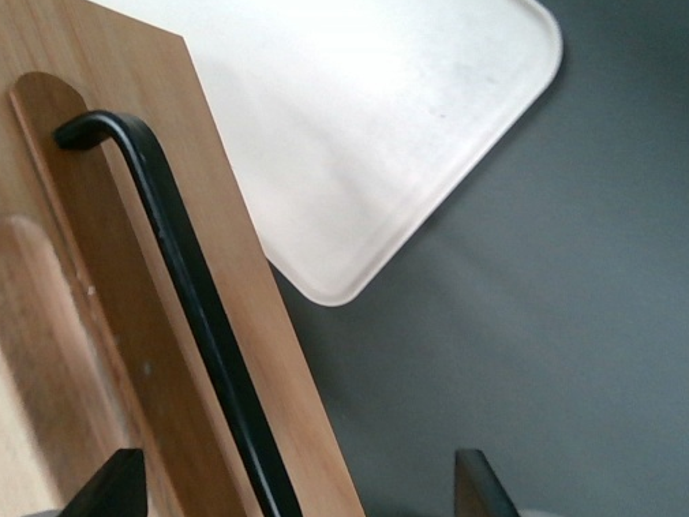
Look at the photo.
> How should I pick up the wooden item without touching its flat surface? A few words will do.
Grip its black bar
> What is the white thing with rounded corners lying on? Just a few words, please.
A plain grey surface
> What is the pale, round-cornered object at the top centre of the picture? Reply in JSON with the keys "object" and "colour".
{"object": "flat tray or board", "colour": "white"}
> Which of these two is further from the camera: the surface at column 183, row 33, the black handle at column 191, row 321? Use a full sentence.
Between the surface at column 183, row 33 and the black handle at column 191, row 321, the more distant from the lens is the surface at column 183, row 33.
